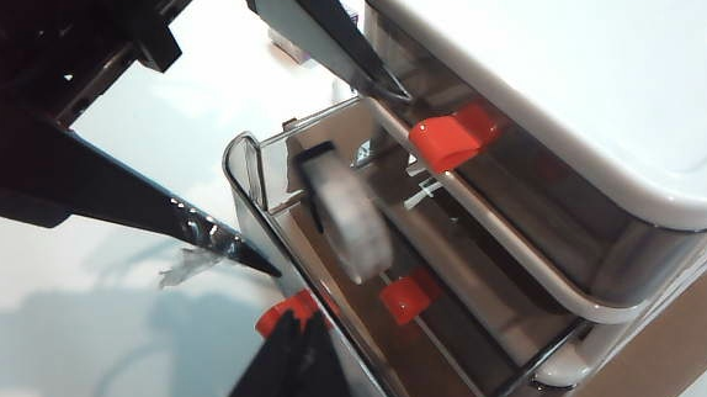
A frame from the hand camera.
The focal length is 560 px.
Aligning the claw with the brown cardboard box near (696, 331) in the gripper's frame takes 16.7 centimetres to the right and 14.3 centimetres down.
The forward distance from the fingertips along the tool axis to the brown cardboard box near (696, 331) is 11.4 centimetres.
